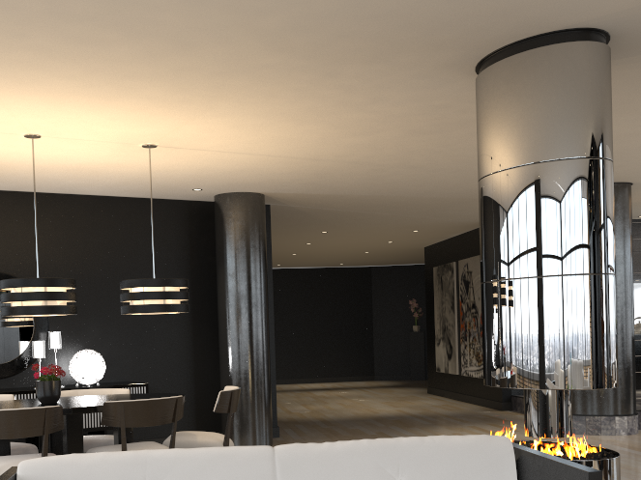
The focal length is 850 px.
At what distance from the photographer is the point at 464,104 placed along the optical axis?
5.96 m

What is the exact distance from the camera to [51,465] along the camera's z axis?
10.1 ft

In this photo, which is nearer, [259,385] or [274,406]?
[259,385]

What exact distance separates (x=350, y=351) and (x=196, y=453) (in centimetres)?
1714

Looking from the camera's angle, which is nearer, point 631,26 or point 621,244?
point 631,26

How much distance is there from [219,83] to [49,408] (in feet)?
7.63

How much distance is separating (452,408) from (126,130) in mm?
8059

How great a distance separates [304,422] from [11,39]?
7913 mm

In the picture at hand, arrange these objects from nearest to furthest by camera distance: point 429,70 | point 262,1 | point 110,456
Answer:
point 110,456 < point 262,1 < point 429,70

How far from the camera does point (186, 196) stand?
30.6 ft

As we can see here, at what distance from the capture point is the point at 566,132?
451 cm

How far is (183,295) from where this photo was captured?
259 inches

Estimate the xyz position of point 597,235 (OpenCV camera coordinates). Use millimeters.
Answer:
(1413, -19, 4445)

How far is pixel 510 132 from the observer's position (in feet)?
15.4

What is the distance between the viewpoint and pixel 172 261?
9.37 m

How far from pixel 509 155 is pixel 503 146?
0.24ft

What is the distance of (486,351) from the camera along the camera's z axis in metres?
4.86

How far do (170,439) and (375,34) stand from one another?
10.3ft

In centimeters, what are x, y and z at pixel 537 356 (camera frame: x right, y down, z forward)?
(114, 61, 448)

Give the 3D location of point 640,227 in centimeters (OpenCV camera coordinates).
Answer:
(468, -17, 1275)

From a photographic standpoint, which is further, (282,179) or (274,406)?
(274,406)

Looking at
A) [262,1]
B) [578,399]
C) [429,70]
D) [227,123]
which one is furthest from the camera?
[578,399]

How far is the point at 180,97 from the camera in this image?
550cm
